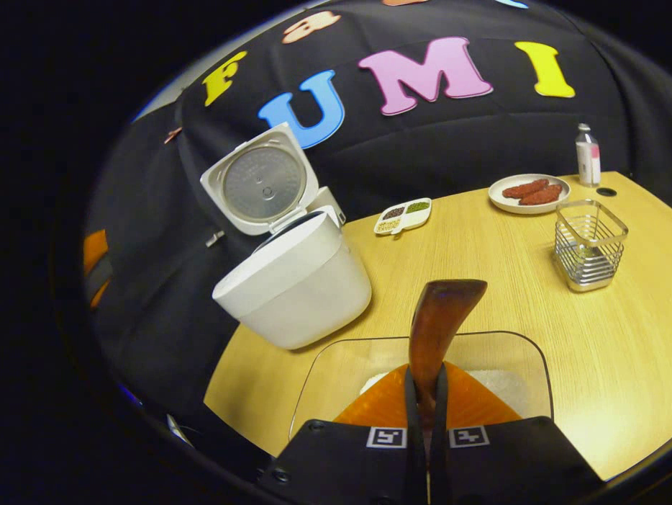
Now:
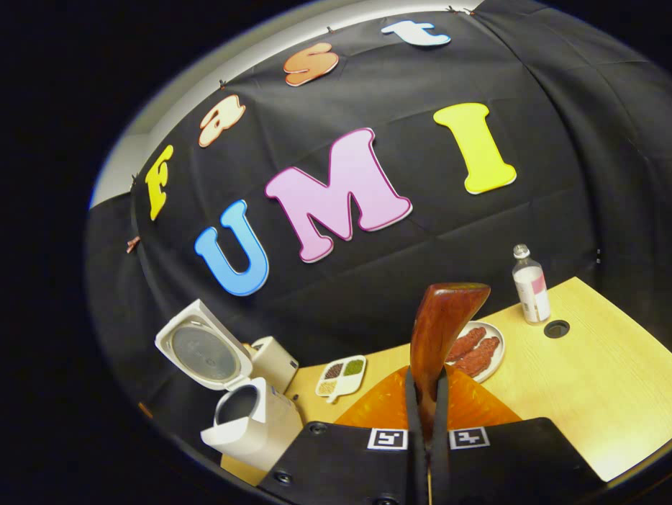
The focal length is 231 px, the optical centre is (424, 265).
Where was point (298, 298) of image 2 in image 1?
[366, 151]
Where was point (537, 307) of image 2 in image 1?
[592, 169]
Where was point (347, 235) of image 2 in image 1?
[432, 98]
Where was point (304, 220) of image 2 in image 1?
[394, 84]
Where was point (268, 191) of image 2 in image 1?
[361, 64]
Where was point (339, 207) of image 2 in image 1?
[430, 78]
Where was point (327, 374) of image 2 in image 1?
[386, 216]
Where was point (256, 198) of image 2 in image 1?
[346, 69]
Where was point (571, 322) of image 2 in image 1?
[618, 191]
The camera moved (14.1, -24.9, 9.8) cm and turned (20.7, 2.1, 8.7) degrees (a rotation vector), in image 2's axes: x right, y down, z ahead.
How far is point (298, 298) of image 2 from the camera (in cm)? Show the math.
Match in image 1: (366, 151)
Lens distortion: too large to triangulate
Depth by eye ≈ 64.3 cm
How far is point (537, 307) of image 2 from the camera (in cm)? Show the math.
Match in image 1: (592, 169)
Lens distortion: too large to triangulate
Depth by eye ≈ 40.9 cm
